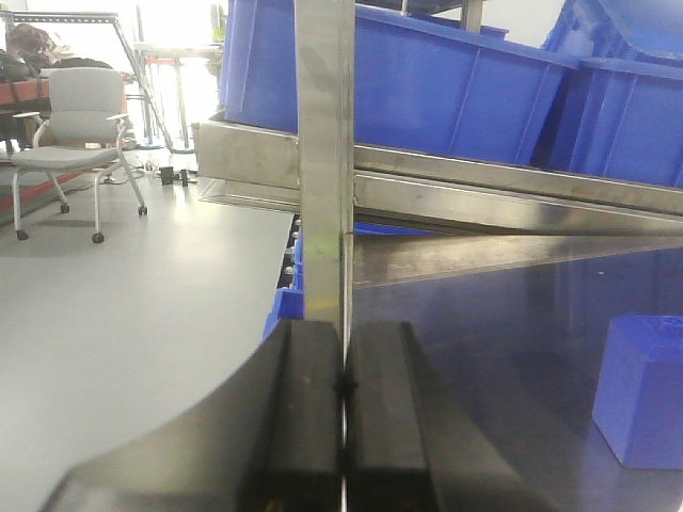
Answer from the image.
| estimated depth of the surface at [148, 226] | 281.6 cm |
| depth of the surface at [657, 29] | 90.0 cm |
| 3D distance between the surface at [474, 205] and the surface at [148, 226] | 245.9 cm |
